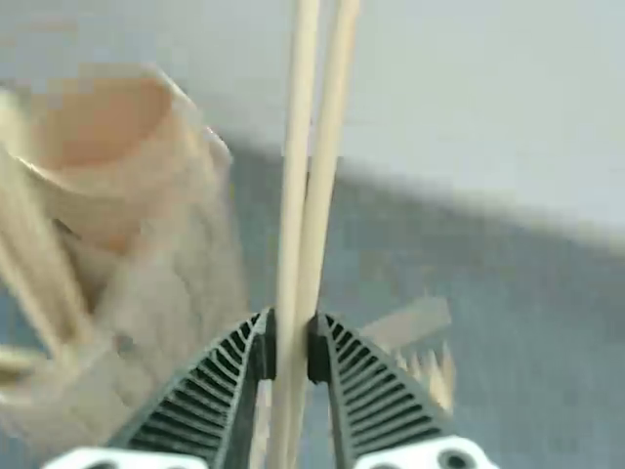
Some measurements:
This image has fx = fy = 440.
pixel column 388, row 149 camera range (centimeters) = 45.7
farther item, pixel column 518, row 437 vs pixel column 385, row 83 = pixel column 385, row 83
distance camera to pixel column 593, row 413 (centimeters) = 32.3
depth reading for pixel column 80, row 25 (centimeters) = 46.1
camera range to pixel column 270, row 190 (centimeters) = 48.3
depth to pixel column 362, row 172 (centimeters) = 48.6
